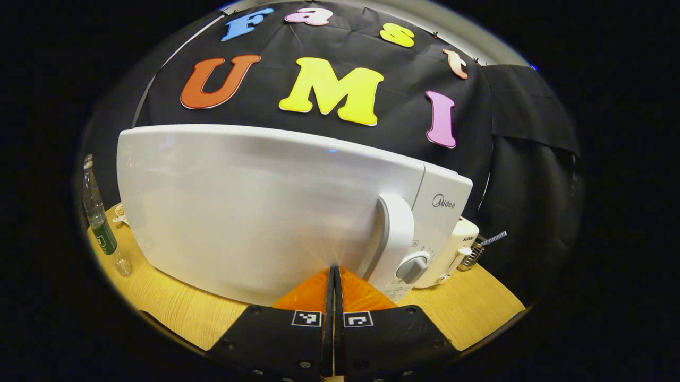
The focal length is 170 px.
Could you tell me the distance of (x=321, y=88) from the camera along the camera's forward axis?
0.462 m

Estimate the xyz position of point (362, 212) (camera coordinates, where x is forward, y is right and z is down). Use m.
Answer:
(0.122, 0.017, 0.016)

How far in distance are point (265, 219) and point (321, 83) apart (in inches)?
21.99

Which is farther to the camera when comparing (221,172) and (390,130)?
(390,130)

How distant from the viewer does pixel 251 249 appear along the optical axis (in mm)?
122

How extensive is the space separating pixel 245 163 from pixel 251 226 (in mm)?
54

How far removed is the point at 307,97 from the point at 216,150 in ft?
1.600

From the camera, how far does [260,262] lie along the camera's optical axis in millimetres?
128

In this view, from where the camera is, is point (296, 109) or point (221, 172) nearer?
point (221, 172)

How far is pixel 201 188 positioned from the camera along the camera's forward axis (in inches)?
3.86

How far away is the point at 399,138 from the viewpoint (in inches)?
21.11

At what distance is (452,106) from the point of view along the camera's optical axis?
1.692 feet

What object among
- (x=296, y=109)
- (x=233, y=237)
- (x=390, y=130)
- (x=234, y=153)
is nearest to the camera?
(x=234, y=153)

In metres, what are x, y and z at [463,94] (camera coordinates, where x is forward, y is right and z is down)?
(0.491, 0.584, -0.519)

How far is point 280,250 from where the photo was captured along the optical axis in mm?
125

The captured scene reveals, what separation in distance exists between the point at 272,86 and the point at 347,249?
22.89 inches

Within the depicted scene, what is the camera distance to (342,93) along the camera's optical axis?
482 millimetres

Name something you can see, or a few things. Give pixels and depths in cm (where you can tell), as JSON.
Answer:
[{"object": "upright handle", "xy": [396, 239], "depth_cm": 10.4}, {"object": "microwave", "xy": [265, 213], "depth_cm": 11.2}, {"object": "small dish", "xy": [120, 213]}, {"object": "white toaster", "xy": [451, 254], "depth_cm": 21.0}, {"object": "plastic bottle", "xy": [98, 225]}, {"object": "round knob", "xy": [413, 269]}]
